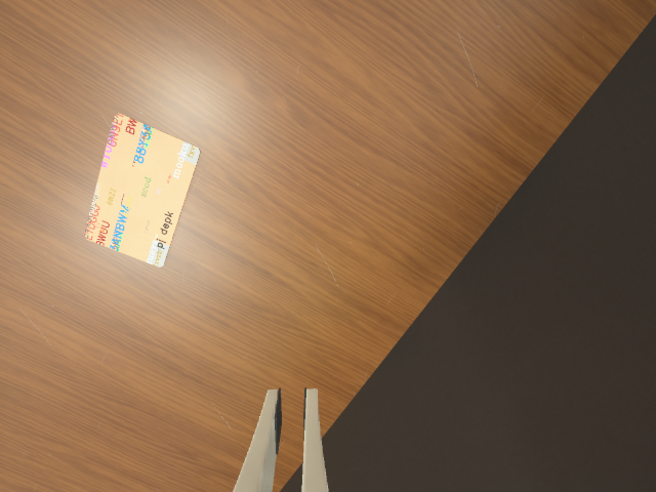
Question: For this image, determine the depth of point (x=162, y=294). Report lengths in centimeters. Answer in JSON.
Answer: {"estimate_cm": 24.9}

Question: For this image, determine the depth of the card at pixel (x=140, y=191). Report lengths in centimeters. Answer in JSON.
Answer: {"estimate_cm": 22.8}

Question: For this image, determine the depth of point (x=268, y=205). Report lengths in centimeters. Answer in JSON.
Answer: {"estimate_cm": 23.1}

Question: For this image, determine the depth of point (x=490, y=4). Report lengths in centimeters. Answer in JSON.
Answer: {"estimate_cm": 19.9}

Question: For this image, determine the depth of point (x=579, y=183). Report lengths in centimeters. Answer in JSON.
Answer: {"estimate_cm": 18.1}

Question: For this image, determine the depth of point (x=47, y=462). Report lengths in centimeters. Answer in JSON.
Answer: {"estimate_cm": 29.2}

